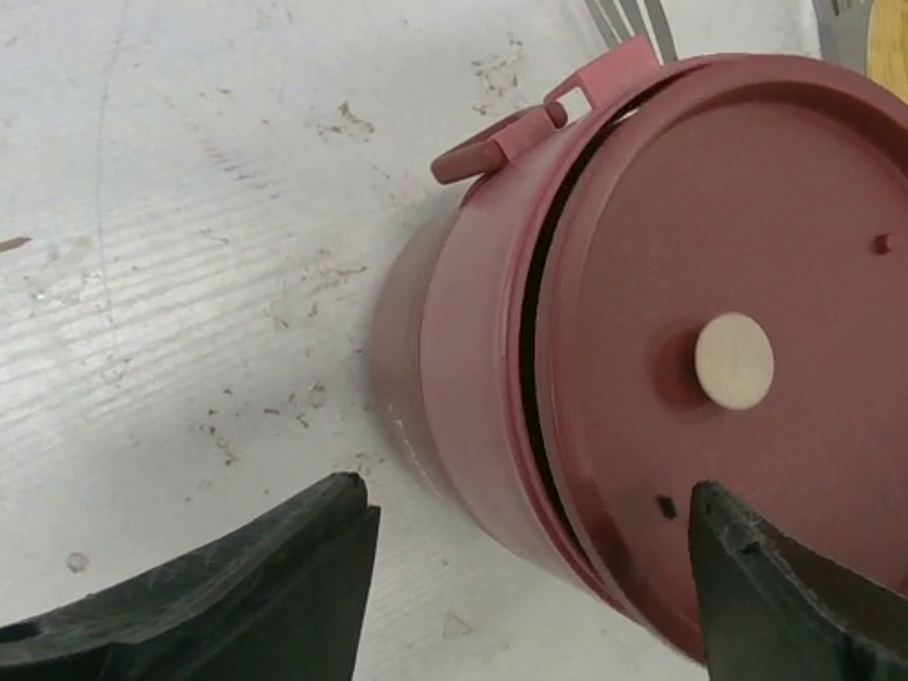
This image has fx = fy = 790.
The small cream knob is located 60 mm from the end effector's fingertips.
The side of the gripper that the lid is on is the right.
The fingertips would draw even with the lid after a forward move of 50 mm.
